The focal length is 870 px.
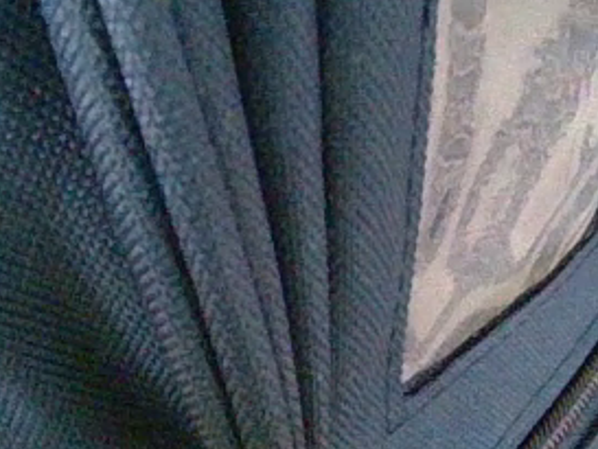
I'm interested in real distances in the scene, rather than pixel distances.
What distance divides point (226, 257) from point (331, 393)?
0.03 m

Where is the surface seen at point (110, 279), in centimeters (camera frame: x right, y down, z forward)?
(-1.7, 0.5, 7.9)

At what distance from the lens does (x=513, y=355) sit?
144 mm

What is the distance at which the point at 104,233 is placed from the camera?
0.08 m

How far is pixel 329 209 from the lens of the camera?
9.0 centimetres

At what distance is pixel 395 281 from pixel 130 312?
0.110 ft

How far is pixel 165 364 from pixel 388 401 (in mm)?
40

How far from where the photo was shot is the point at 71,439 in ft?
0.29

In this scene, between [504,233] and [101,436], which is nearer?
[101,436]

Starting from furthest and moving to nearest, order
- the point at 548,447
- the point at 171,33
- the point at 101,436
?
the point at 548,447, the point at 101,436, the point at 171,33

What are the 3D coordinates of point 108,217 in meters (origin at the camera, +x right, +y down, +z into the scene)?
(-0.017, -0.001, 0.076)

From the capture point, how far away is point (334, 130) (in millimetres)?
86

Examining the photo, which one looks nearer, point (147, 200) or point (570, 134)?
point (147, 200)

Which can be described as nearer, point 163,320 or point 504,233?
point 163,320

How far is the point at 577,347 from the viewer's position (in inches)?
6.37

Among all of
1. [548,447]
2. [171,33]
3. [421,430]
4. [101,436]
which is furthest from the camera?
[548,447]

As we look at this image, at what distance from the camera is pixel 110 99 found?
6.7 centimetres

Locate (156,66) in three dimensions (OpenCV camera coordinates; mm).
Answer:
(-11, -12, 65)

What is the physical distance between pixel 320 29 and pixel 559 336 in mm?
94

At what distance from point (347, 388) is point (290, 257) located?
23 mm

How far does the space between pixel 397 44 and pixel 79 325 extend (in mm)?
42

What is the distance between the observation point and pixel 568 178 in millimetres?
147

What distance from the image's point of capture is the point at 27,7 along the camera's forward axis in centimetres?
6.8
